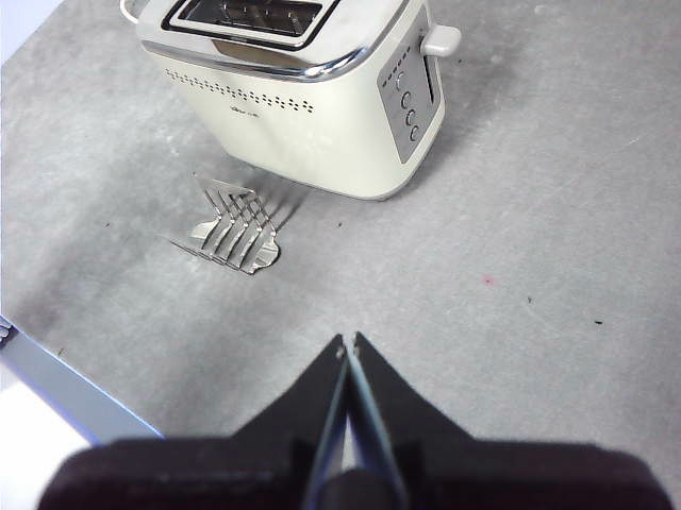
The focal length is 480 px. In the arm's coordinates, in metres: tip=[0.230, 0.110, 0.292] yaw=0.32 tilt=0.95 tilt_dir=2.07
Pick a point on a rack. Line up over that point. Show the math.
Rack: at (235, 226)
Spot straight below the gripper: (436, 490)
Gap right in the picture: about -0.196 m
Gap up in the picture: about 0.262 m
Picture right, in the arm's axes = (cos(yaw), sin(yaw)) = (cos(0.32), sin(0.32)) = (0.949, 0.315)
Picture up, in the arm's axes = (-sin(yaw), cos(yaw)) = (-0.315, 0.949)
Move = gap right * picture right + gap up * picture up = -0.196 * (0.949, 0.315) + 0.262 * (-0.315, 0.949) = (-0.269, 0.187) m
Target = tip + move = (0.230, 0.110) + (-0.269, 0.187) = (-0.039, 0.297) m
Length of the move = sqrt((-0.269)^2 + 0.187^2) = 0.328 m
Lined up already (within 0.02 m)? 0.328 >= 0.02, so no
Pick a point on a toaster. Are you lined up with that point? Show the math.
Toaster: at (303, 89)
Spot straight below the gripper: (436, 490)
Gap right in the picture: about -0.062 m
Gap up in the picture: about 0.248 m
Picture right, in the arm's axes = (cos(yaw), sin(yaw)) = (cos(0.32), sin(0.32)) = (0.949, 0.315)
Picture up, in the arm's axes = (-sin(yaw), cos(yaw)) = (-0.315, 0.949)
Move = gap right * picture right + gap up * picture up = -0.062 * (0.949, 0.315) + 0.248 * (-0.315, 0.949) = (-0.137, 0.216) m
Target = tip + move = (0.230, 0.110) + (-0.137, 0.216) = (0.093, 0.326) m
Length of the move = sqrt((-0.137)^2 + 0.216^2) = 0.256 m
Lined up (within 0.02 m)? 0.256 >= 0.02, so no
